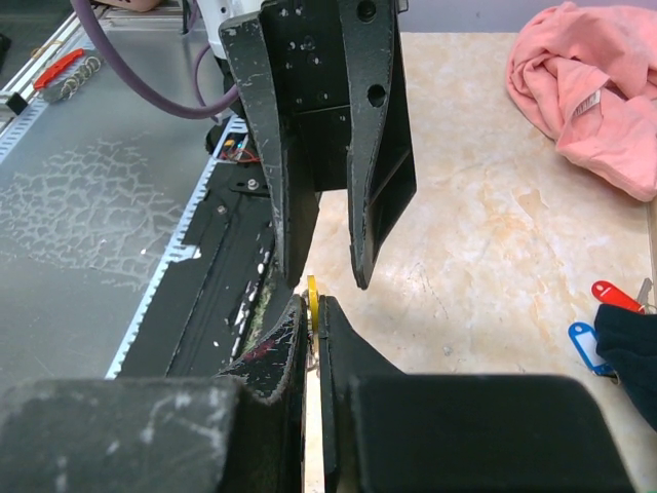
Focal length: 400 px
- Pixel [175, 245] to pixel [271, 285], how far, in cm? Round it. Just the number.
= 13
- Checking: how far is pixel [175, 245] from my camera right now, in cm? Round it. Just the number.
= 48
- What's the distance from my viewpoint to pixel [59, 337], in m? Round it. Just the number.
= 0.44
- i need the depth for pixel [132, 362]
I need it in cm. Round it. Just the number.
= 41
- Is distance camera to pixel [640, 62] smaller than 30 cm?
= Nope.
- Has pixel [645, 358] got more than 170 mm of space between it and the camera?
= Yep.
